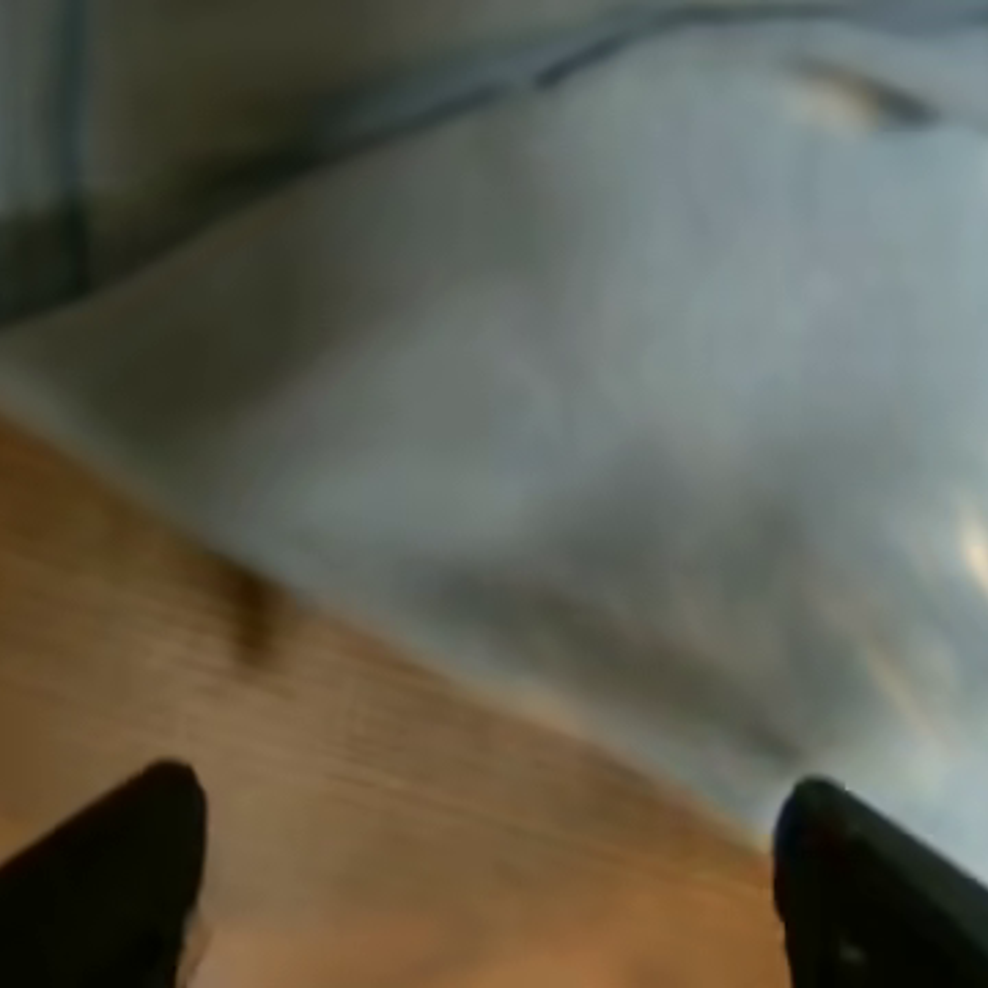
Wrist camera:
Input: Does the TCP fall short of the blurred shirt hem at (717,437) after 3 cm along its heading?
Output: No
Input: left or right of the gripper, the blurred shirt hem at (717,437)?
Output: right
